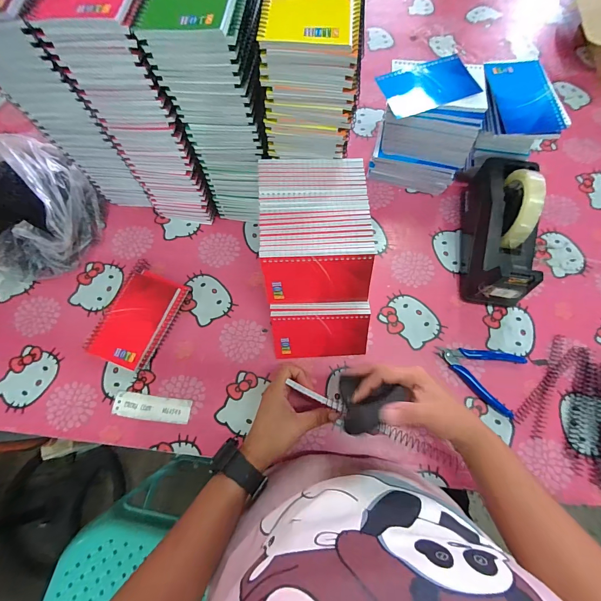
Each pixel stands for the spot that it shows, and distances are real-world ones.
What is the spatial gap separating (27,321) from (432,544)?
23.35 inches

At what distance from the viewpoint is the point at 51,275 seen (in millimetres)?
508

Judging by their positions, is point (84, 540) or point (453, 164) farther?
point (84, 540)

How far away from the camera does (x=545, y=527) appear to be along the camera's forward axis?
0.903ft

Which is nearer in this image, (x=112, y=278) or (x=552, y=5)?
(x=112, y=278)

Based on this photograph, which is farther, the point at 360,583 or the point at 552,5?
the point at 552,5

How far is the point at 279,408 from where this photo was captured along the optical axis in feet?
1.217

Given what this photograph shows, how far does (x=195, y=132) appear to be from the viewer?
37.2 centimetres

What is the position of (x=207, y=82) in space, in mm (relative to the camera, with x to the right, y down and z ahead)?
(-95, -224, 313)

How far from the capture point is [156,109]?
0.351 m

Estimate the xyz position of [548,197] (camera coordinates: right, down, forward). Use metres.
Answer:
(0.447, -0.187, 0.535)

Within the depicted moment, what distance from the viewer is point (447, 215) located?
1.715 ft

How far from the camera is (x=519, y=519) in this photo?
28.2 centimetres

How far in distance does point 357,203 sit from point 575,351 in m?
0.388

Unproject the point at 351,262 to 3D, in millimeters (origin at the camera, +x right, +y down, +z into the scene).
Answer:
(60, -45, 358)

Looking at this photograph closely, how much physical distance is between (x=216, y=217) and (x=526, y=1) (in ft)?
3.035

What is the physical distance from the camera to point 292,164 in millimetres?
390

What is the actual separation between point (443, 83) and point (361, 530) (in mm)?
541

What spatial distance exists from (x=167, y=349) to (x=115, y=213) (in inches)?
10.48

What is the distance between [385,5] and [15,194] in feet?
2.932

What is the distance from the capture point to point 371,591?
181mm

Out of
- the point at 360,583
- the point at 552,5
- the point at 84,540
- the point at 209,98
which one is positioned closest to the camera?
the point at 360,583

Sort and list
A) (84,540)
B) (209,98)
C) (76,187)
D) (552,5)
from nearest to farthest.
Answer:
(209,98) < (76,187) < (84,540) < (552,5)
